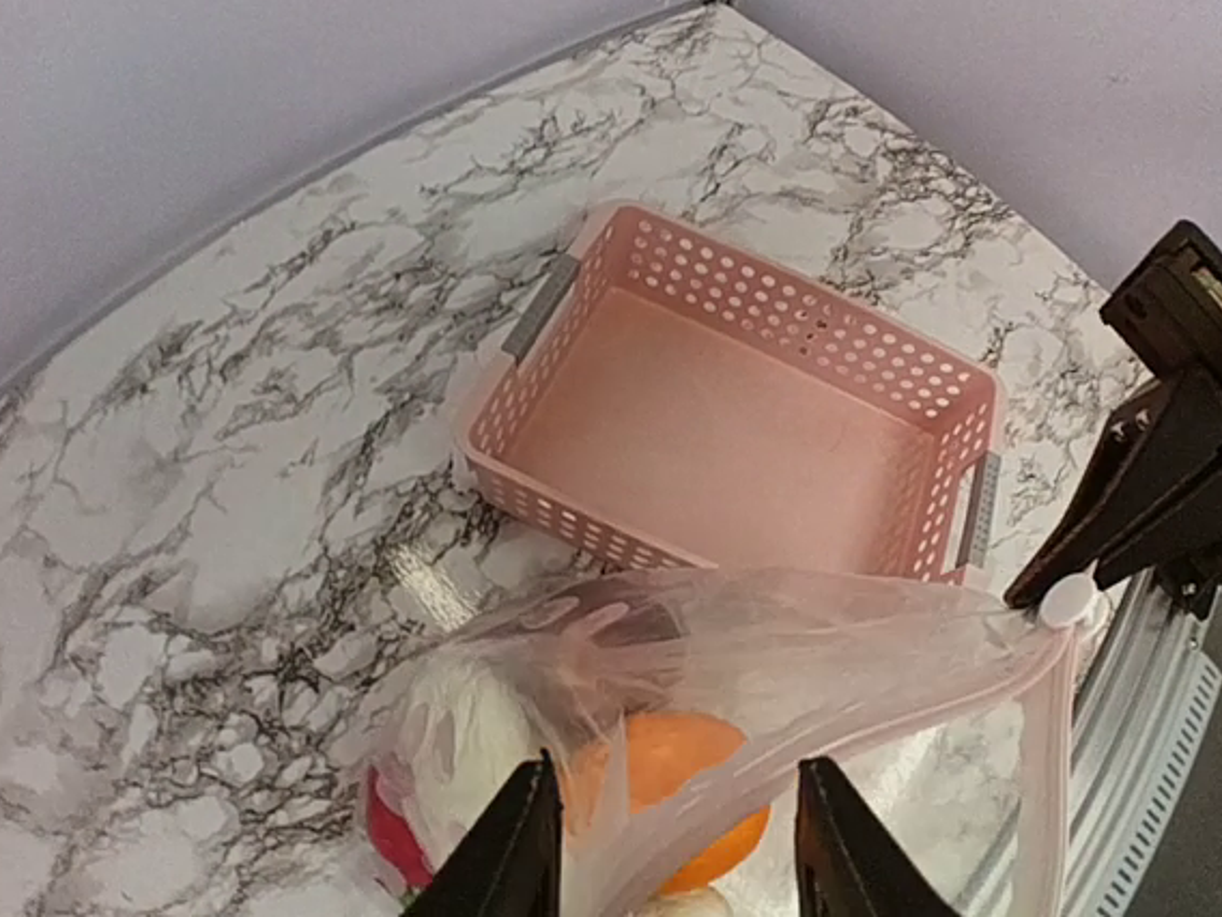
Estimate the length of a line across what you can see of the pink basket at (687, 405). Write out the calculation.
Physical size: about 29.4 cm
Edges: (515, 331), (984, 548)
Size in pixels = sqrt((984 - 515)^2 + (548 - 331)^2) = 517 px
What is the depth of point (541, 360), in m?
0.438
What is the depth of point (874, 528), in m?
0.470
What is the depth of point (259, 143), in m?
0.486
